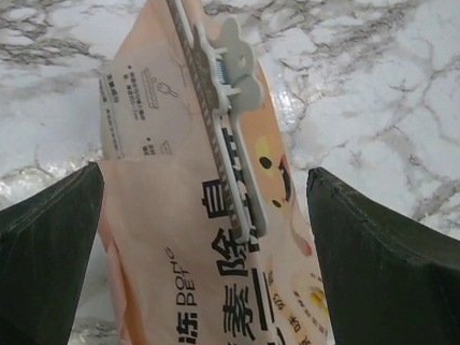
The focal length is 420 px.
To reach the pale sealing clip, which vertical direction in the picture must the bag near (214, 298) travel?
Up
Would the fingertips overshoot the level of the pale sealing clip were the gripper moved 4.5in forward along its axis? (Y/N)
Y
